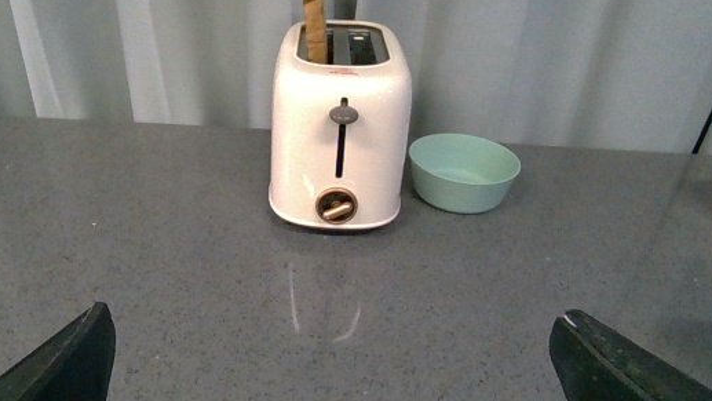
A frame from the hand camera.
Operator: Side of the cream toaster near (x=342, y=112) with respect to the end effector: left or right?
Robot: Right, I think.
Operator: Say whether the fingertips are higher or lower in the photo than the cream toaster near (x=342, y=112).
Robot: The fingertips are lower in the photo.
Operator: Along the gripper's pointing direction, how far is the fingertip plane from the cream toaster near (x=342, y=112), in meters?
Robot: 0.359 meters or so.
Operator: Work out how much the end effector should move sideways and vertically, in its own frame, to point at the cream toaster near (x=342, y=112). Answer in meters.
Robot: Go 0.044 meters right and 0.089 meters down.
